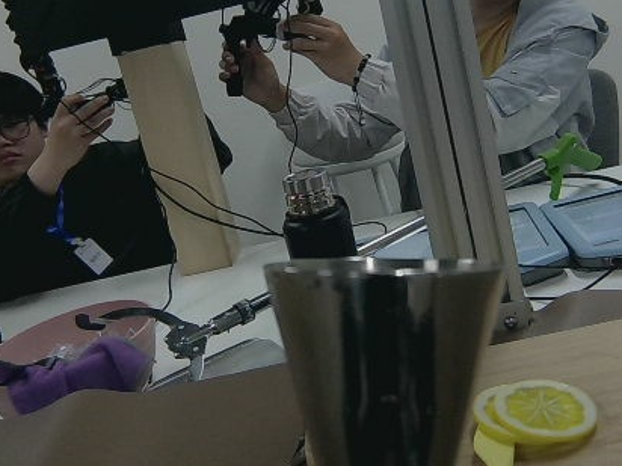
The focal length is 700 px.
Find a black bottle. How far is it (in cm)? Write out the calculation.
Location: (317, 226)
Edges: (286, 214), (348, 212)
Span in the image = sqrt((348 - 286)^2 + (214 - 212)^2) = 62 px
Actual span ≈ 6.3 cm
Depth = focal length * actual span / span in the image = 700 * 6.3 / 62 = 71.1 cm
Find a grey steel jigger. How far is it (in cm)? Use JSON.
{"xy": [384, 337], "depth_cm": 11.8}
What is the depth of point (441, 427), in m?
0.119
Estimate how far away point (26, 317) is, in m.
1.217
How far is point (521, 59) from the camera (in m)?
1.254
